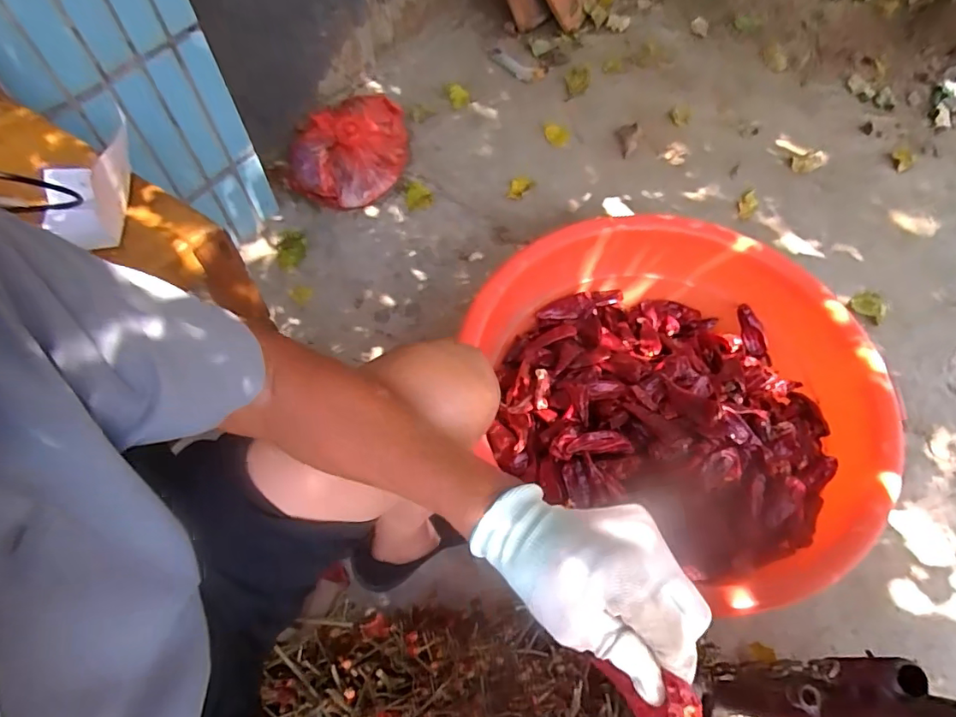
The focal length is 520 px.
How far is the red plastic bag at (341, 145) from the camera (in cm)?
110.6
